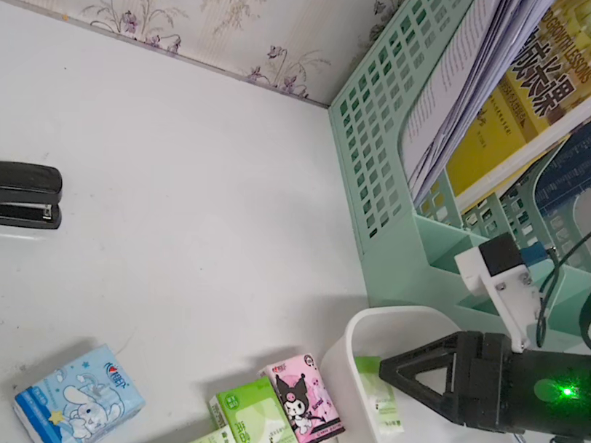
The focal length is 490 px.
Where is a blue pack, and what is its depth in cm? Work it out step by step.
Location: (86, 397)
Endpoints: (54, 372), (99, 438)
Apparent size = sqrt((99 - 54)^2 + (438 - 372)^2) = 80 px
True size: about 5.4 cm
Distance = focal length * true size / apparent size = 490 * 5.4 / 80 = 33.1 cm
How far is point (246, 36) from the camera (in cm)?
65.5
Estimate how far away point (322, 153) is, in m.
0.66
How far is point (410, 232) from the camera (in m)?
0.52
